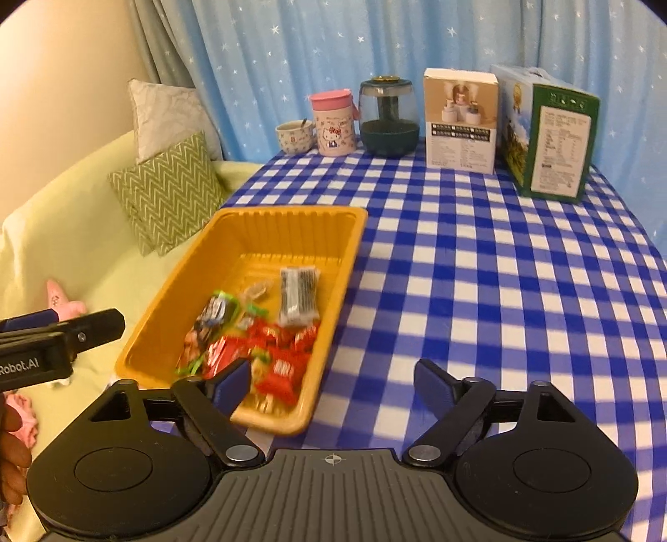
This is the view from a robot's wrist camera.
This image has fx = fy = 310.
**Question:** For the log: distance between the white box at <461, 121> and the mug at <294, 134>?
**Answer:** 0.368 meters.

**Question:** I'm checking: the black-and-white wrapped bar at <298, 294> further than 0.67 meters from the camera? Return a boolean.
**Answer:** False

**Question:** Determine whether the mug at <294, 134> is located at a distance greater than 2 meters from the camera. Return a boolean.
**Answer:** False

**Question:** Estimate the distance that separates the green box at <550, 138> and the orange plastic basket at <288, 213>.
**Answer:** 0.426 meters.

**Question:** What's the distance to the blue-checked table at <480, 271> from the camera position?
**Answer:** 0.358 meters.

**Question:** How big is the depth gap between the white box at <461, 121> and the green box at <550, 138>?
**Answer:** 0.111 meters.

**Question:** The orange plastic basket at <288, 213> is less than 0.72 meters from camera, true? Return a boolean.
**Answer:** True

